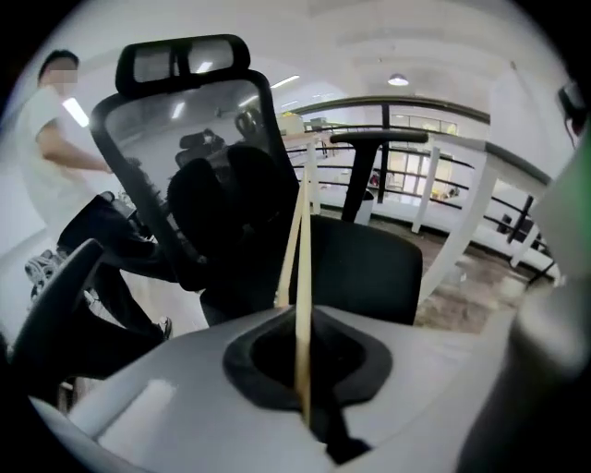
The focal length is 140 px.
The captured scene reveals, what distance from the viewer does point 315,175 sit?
1.18 metres

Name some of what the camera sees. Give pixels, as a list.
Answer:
- hanger [301,269]

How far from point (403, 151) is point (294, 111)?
105.3 centimetres

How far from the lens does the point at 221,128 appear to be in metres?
0.28

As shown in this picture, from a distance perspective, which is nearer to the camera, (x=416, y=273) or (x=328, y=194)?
(x=416, y=273)

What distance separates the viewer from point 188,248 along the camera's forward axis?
0.28m

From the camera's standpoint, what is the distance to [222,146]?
0.30m

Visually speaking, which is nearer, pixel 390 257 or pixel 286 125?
pixel 390 257

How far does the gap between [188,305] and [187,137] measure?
109.0cm

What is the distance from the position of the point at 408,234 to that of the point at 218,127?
1.34m

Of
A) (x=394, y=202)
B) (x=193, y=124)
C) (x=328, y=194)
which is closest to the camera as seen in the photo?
(x=193, y=124)

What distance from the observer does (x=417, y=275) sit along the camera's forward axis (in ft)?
0.91

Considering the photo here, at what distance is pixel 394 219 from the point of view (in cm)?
108.7

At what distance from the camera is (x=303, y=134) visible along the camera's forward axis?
90.7 centimetres

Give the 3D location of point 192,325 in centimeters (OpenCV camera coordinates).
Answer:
(-69.8, 59.2, 68.2)

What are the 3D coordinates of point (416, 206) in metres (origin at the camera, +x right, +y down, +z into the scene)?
(1.122, -0.279, 1.095)

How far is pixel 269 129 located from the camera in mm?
375

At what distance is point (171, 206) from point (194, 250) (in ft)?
0.39
